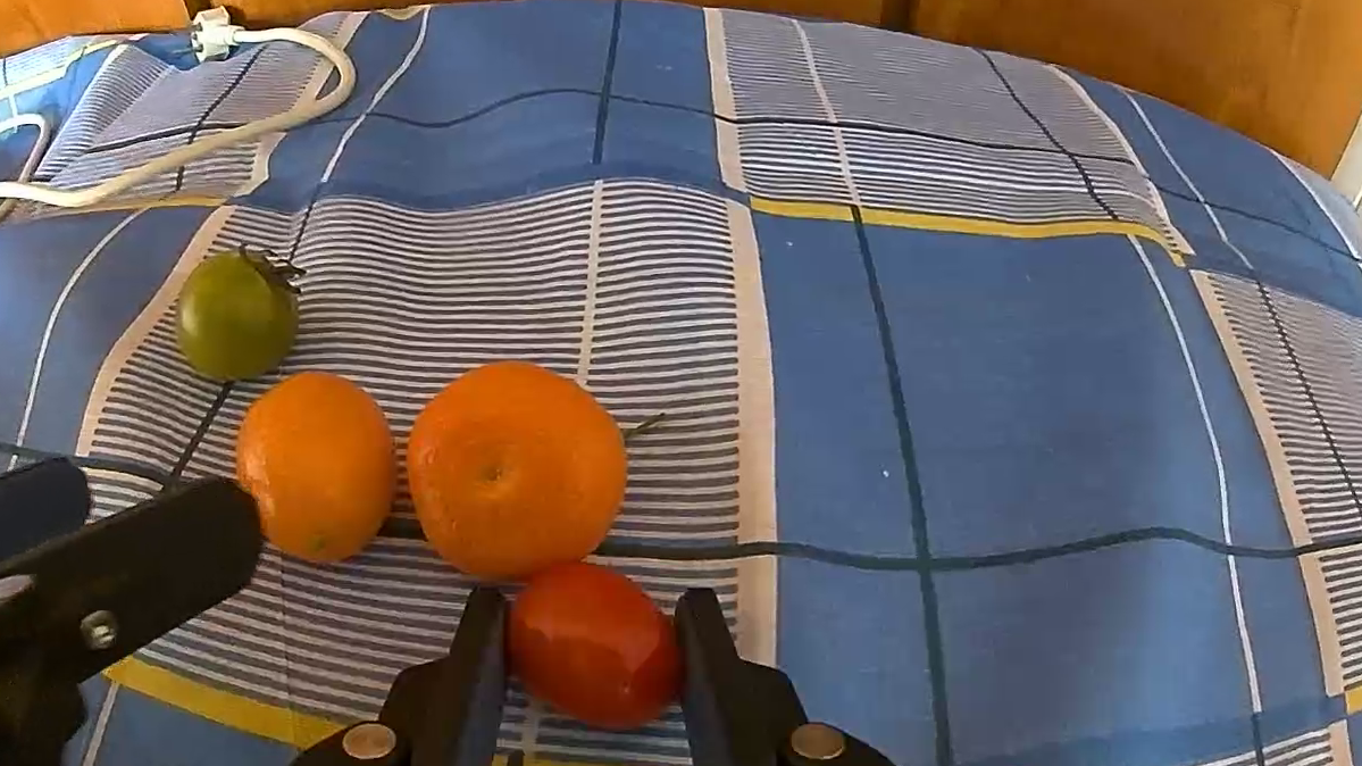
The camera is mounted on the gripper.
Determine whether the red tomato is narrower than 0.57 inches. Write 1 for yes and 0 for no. 0
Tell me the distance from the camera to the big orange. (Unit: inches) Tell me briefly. Approximately 4.5 inches.
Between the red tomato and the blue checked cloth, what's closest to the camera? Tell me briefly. It's the red tomato.
